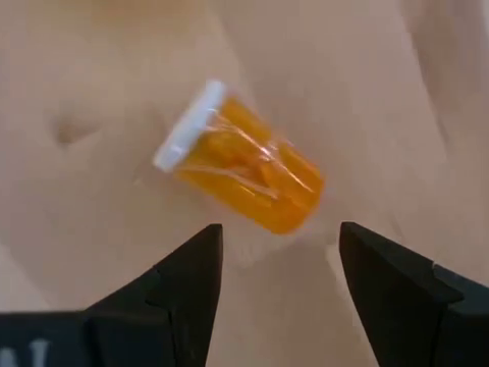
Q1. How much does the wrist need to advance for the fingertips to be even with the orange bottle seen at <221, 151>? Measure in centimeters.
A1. approx. 3.3 centimeters

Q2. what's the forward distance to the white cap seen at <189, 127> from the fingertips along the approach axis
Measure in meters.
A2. approx. 0.029 meters

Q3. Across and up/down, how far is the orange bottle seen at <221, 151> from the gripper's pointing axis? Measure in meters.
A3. 0.024 meters to the left, then 0.021 meters up

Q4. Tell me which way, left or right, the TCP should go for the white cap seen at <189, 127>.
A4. left

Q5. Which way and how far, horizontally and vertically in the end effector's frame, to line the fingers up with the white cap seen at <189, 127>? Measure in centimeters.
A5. 3.5 centimeters to the left, then 3.1 centimeters up

